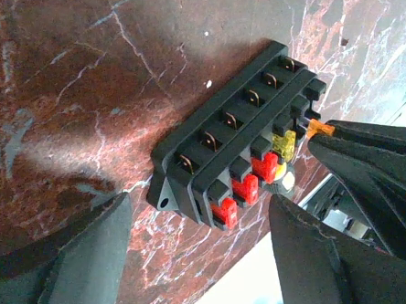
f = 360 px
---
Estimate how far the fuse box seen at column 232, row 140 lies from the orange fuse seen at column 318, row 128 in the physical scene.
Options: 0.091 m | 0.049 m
0.049 m
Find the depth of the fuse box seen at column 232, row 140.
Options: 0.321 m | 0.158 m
0.158 m
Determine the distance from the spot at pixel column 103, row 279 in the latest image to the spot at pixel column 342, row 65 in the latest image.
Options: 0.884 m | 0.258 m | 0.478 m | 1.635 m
0.258 m
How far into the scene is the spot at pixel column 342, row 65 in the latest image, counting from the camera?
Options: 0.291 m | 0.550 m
0.291 m
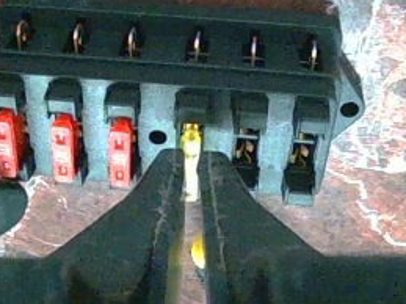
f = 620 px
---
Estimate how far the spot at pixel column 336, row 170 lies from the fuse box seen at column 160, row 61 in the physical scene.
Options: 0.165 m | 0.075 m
0.075 m
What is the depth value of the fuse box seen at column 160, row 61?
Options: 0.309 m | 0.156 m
0.156 m
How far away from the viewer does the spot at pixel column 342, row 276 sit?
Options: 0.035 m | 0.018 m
0.035 m
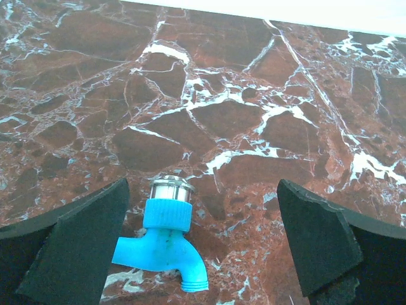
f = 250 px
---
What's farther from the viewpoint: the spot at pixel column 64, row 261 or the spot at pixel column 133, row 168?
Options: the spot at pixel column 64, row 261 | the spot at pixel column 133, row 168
the spot at pixel column 133, row 168
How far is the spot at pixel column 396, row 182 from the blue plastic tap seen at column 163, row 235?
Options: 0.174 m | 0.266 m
0.266 m
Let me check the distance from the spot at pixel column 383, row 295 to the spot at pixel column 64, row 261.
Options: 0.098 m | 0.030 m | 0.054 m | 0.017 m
0.098 m
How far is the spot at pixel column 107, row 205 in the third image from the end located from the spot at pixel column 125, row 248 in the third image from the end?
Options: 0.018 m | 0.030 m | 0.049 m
0.018 m
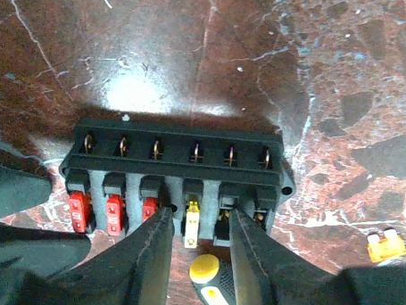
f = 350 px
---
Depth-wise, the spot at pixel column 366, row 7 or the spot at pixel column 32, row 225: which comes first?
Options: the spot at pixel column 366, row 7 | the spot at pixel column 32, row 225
the spot at pixel column 366, row 7
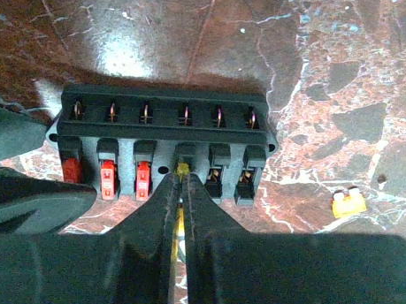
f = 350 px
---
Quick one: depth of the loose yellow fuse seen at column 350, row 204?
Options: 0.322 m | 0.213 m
0.213 m
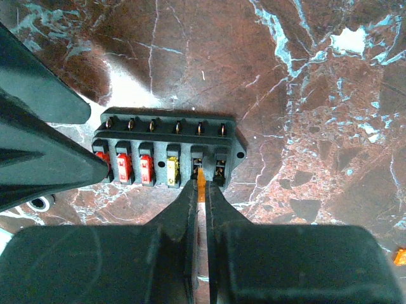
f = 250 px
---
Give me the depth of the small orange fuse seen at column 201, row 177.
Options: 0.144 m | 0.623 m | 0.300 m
0.144 m
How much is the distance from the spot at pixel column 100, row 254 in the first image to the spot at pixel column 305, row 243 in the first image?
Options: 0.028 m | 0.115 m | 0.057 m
0.057 m
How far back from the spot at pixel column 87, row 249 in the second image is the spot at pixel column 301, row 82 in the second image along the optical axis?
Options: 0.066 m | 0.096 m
0.066 m
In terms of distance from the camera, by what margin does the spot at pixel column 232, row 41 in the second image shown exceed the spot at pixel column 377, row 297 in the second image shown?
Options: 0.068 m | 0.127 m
0.127 m
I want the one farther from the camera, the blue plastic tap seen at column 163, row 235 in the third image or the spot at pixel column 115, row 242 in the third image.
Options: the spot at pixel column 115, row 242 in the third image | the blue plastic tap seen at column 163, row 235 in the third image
the blue plastic tap seen at column 163, row 235 in the third image
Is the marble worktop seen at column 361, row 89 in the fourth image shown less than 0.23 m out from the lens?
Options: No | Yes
Yes
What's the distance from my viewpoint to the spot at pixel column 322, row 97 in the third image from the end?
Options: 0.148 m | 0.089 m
0.148 m
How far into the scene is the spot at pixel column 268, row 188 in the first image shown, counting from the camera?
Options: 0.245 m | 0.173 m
0.245 m
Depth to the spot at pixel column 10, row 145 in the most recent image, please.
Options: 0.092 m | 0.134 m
0.092 m
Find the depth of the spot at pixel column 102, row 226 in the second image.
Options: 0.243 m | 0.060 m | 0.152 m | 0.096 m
0.096 m
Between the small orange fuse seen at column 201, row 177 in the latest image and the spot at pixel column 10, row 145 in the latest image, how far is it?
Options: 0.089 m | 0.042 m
0.089 m
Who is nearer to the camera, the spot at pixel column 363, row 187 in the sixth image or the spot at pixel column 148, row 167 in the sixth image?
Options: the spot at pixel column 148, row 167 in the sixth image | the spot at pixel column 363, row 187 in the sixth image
the spot at pixel column 148, row 167 in the sixth image
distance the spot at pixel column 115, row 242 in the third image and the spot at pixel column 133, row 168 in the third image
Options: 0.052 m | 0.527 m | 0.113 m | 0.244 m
0.113 m
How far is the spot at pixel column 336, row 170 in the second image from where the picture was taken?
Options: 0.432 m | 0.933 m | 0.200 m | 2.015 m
0.200 m
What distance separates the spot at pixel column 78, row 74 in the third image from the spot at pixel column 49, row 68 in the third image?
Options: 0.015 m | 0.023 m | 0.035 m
0.035 m
